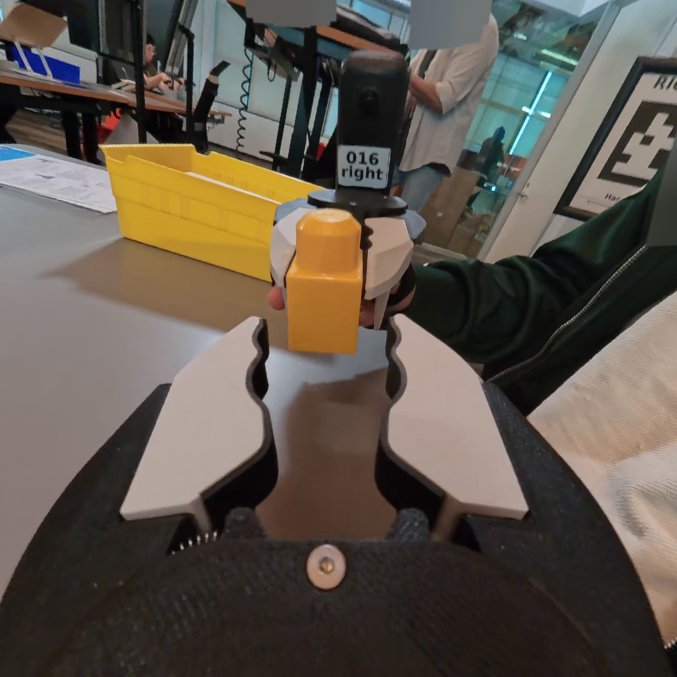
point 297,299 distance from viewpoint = 5.5 inches
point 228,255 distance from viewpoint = 16.3 inches
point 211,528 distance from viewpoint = 2.5 inches
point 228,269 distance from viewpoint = 16.9 inches
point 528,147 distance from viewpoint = 152.1 inches
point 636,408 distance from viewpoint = 9.3 inches
